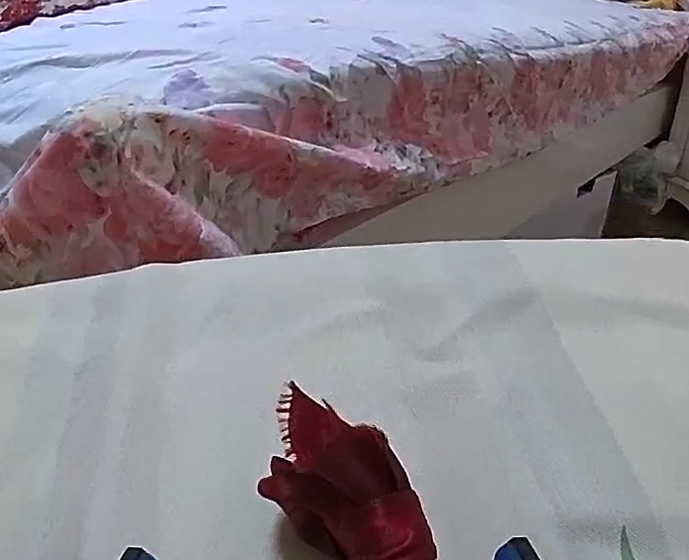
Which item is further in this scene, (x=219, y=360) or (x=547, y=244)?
(x=547, y=244)

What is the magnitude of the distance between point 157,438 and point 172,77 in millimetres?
421

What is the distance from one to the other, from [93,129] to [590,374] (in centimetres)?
33.5

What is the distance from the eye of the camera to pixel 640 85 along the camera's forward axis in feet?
4.09

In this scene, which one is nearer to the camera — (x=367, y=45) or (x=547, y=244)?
(x=547, y=244)

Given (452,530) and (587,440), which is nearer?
(452,530)

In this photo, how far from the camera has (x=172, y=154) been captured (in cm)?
42.2

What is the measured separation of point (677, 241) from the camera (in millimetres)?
276

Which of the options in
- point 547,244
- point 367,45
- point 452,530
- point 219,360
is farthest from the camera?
point 367,45

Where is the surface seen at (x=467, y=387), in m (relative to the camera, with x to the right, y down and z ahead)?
(0.039, 0.033, 0.189)

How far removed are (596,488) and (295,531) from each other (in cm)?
8.6

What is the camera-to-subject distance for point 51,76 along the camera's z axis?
0.57m

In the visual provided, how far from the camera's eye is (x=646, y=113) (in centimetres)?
138.0

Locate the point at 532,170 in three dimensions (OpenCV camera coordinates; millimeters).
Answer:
(316, -194, 993)

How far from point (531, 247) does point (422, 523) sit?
16.3 centimetres

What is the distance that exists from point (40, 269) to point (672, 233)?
65.08 inches

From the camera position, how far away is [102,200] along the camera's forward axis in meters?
0.38

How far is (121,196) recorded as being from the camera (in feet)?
1.26

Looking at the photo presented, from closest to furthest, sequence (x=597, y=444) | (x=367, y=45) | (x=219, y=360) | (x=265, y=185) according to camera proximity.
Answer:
(x=597, y=444), (x=219, y=360), (x=265, y=185), (x=367, y=45)

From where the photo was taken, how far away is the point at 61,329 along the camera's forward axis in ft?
0.69

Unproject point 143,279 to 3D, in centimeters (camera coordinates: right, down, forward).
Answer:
(-8.0, -0.2, 23.6)

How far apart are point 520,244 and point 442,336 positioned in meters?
0.08

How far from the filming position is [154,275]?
23.9cm
